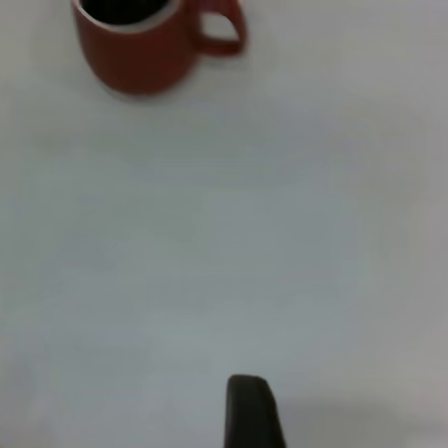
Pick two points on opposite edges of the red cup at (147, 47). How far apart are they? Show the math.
True span ≈ 12.8 cm
Edge pixels: (82, 47), (245, 47)
Span in pixels = 245 - 82 = 163 px
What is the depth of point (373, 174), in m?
0.450
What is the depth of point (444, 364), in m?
0.415
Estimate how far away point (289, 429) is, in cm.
41.5
